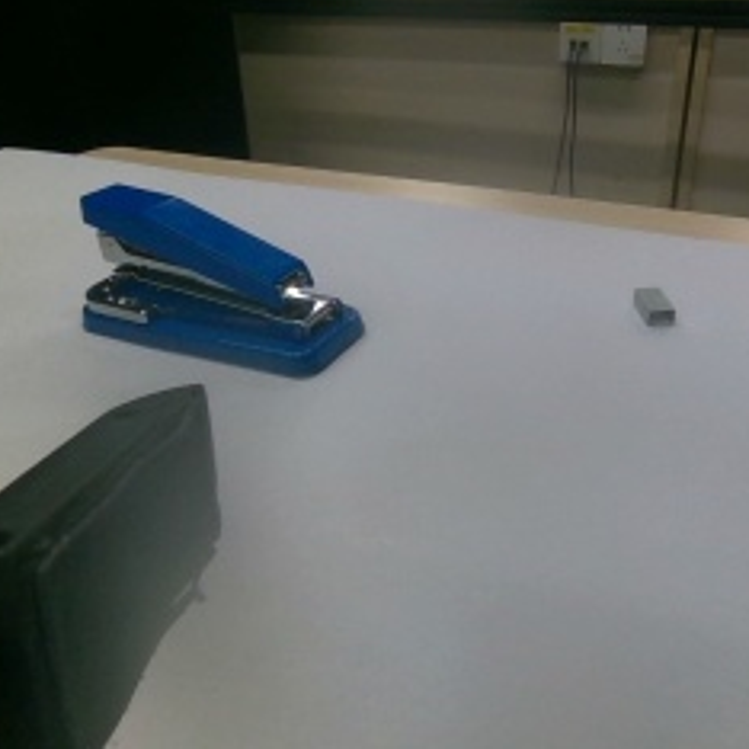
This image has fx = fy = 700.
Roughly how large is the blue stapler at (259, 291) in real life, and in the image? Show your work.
Actual span: about 12.2 cm
Endpoints: (111, 260), (355, 312)
Span in the image = sqrt((355 - 111)^2 + (312 - 260)^2) = 249 px
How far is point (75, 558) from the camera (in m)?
0.062
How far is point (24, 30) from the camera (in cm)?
91.1
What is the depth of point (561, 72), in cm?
140.7
